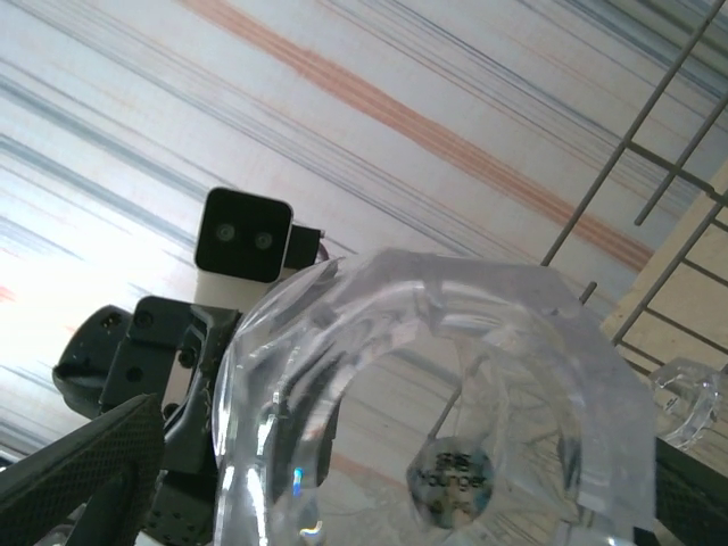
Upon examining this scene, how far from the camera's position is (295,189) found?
0.635m

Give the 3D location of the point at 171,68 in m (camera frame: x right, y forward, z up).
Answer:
(-0.256, 0.599, 0.271)

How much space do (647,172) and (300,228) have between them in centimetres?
57.0

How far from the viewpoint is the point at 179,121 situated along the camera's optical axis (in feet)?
2.021

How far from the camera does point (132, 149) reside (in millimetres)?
628

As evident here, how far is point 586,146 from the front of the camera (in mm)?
597

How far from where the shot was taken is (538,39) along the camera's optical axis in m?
0.565

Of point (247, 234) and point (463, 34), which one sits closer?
point (247, 234)

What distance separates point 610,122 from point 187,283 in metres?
0.637

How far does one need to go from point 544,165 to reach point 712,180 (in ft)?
0.630

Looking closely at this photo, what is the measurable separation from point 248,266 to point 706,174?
63.3 cm

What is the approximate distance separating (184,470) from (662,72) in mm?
684

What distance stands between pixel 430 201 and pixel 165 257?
40.0 centimetres

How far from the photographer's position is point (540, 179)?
612 millimetres

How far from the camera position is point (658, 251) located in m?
0.566

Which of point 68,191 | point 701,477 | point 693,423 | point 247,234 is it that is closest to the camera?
point 701,477

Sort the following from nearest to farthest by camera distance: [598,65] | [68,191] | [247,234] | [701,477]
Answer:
[701,477], [247,234], [598,65], [68,191]

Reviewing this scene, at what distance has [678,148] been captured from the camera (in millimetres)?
588

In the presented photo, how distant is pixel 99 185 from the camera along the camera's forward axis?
644 mm

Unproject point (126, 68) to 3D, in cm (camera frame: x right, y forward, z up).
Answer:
(-31.7, 60.1, 27.2)

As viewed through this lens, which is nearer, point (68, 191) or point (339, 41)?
point (339, 41)

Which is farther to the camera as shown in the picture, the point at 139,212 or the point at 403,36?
the point at 139,212

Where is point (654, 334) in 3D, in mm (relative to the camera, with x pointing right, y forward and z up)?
(331, 502, -73)
